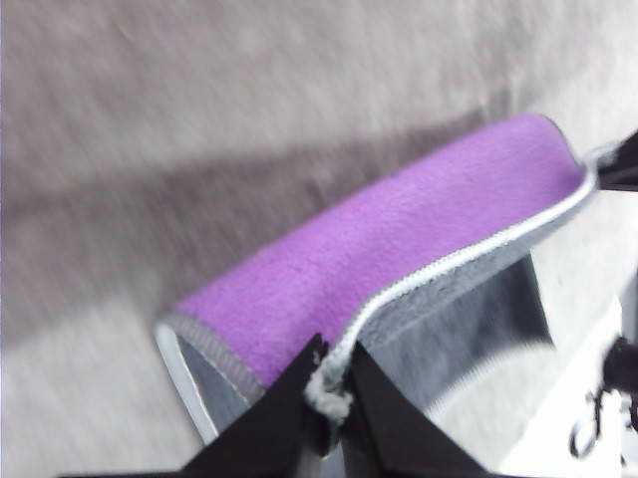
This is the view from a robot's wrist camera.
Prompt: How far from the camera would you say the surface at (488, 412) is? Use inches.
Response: 13.0 inches

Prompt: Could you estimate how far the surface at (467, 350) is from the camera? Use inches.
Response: 11.0 inches

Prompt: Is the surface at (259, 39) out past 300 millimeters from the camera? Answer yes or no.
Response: No

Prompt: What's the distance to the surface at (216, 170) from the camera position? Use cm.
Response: 15.3 centimeters

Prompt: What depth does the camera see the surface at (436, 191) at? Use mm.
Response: 204 millimeters

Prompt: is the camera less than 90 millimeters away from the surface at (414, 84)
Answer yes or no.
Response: No

